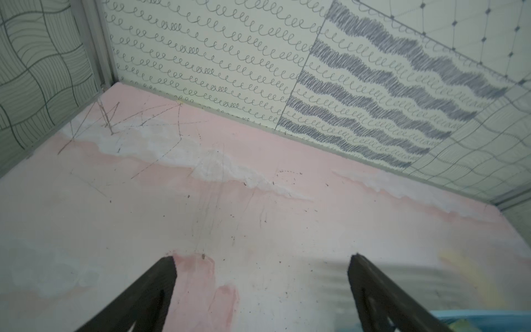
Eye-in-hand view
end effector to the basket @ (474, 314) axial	6cm
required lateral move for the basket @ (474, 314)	Right
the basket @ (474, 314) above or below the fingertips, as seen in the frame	Below
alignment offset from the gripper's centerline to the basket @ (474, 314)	26cm to the right / 17cm down
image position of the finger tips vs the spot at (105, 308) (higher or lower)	Higher
